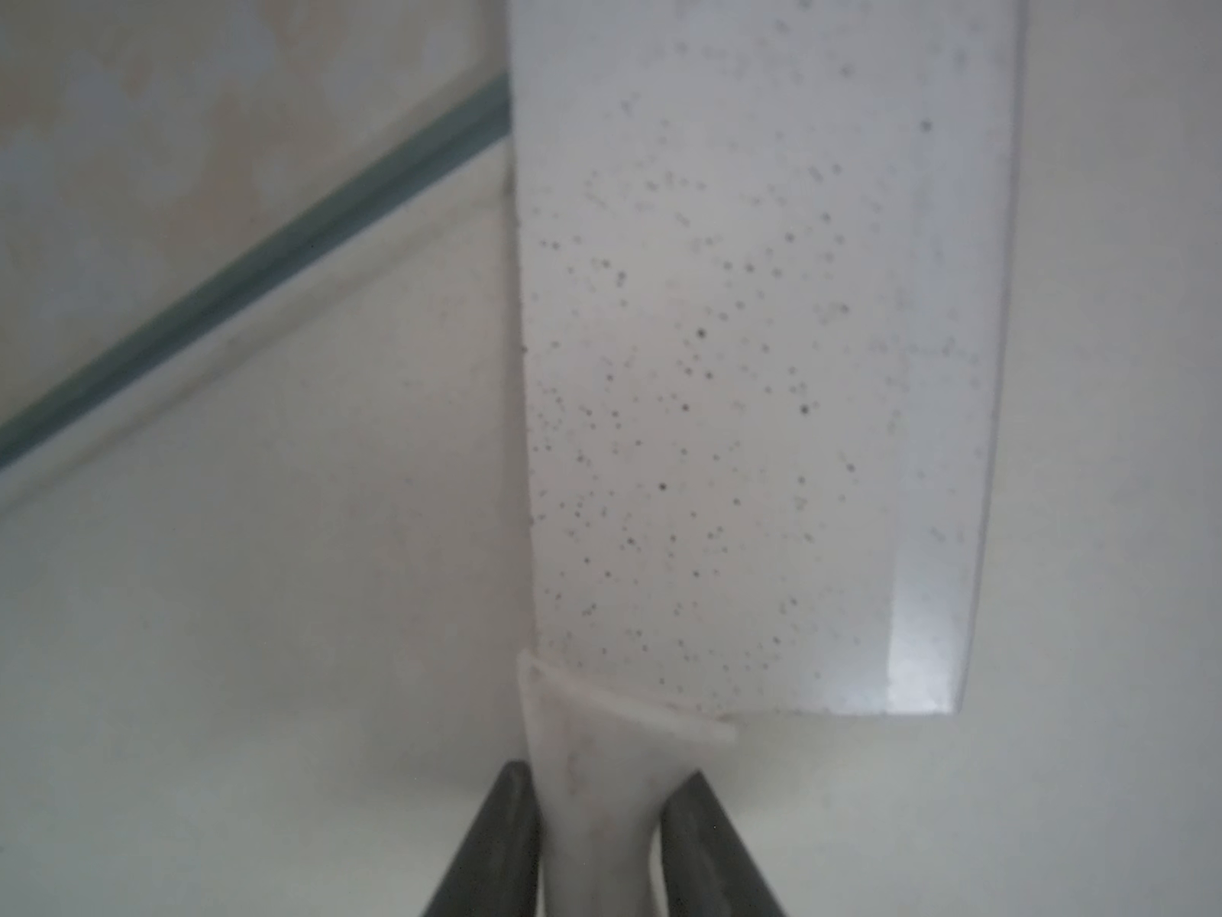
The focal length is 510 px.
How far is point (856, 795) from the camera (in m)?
0.090
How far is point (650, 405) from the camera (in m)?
0.077
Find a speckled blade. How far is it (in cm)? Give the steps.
Pixel: (748, 383)
Opposite edges: (525, 358), (1000, 358)
Size in pixels = 1000 - 525 = 475 px
Physical size ≈ 6.6 cm
Distance = focal length · physical size / size in pixels = 510 · 6.6 / 475 = 7.1 cm
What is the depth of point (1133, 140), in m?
0.068
